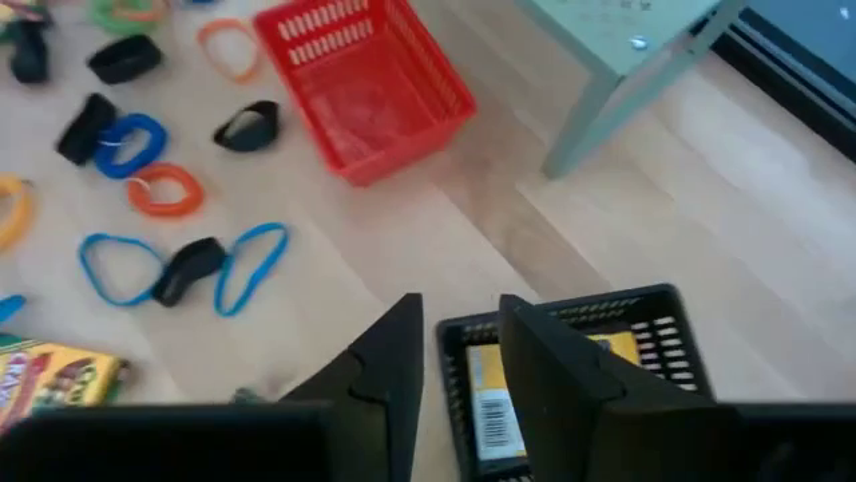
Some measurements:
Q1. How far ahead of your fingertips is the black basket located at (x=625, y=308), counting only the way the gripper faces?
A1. 15.5 cm.

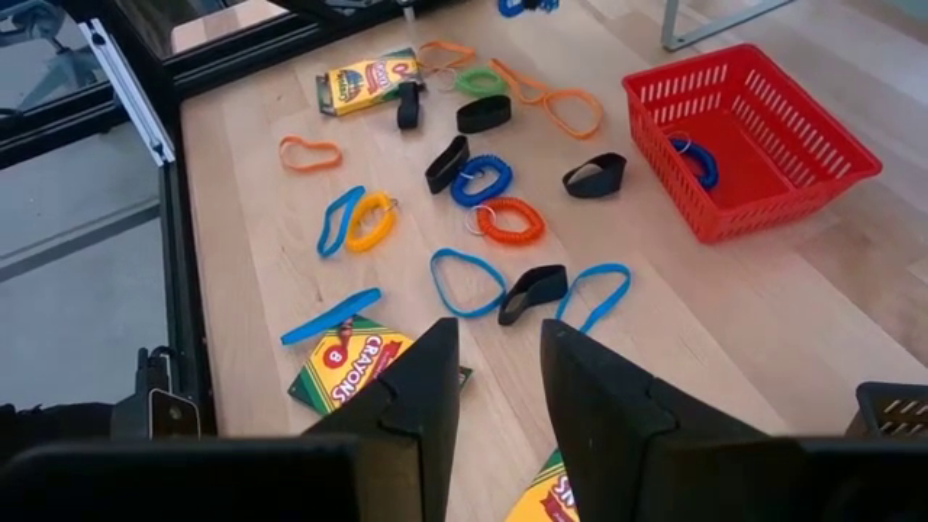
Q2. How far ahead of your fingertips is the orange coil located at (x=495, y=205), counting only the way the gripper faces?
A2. 29.0 cm.

